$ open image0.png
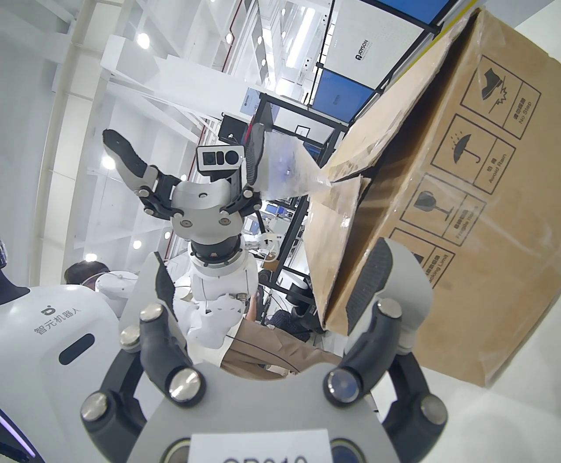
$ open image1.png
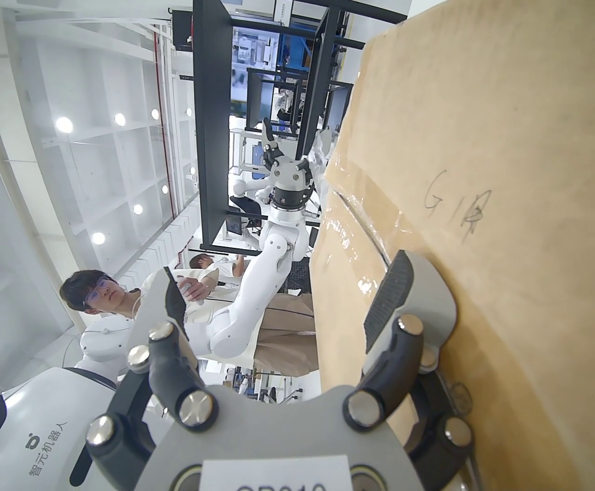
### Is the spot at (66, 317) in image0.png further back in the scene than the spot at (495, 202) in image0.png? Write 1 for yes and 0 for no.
1

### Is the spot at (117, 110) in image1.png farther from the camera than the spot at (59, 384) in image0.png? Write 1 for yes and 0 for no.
1

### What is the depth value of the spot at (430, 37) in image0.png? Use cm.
204.8

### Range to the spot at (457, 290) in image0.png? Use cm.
15.1

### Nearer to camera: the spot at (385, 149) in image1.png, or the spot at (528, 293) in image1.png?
spot at (528, 293) in image1.png

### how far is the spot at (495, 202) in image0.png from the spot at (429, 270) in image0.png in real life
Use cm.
6.2

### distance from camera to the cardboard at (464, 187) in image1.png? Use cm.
8.3

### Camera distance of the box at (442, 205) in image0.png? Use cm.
13.6

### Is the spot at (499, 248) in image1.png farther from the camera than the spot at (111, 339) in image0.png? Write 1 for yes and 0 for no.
0

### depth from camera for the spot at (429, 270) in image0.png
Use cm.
14.9

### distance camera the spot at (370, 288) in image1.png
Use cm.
14.7

